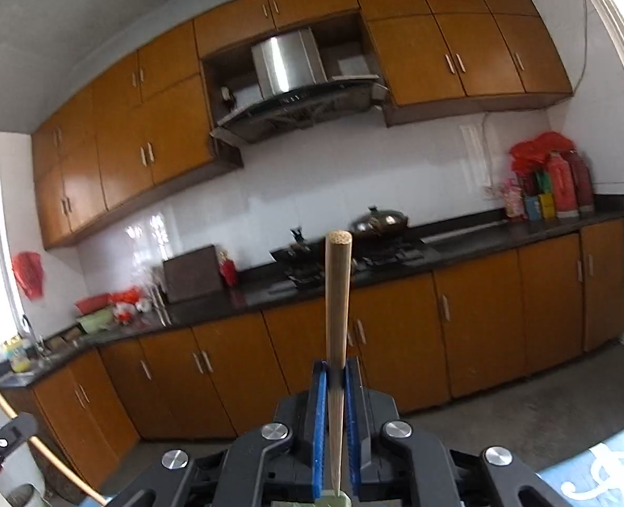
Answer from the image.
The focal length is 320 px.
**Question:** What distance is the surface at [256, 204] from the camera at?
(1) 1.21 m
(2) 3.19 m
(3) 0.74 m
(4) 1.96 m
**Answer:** (4)

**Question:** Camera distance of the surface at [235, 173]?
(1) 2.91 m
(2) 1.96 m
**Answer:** (2)

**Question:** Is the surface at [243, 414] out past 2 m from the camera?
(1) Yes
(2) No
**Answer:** (2)

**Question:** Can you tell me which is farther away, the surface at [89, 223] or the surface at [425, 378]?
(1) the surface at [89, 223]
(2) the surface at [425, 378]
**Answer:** (1)

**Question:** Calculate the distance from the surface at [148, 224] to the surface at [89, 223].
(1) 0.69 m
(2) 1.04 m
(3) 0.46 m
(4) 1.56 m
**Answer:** (3)

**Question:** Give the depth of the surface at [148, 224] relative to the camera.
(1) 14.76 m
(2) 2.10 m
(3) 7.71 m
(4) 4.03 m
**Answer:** (2)

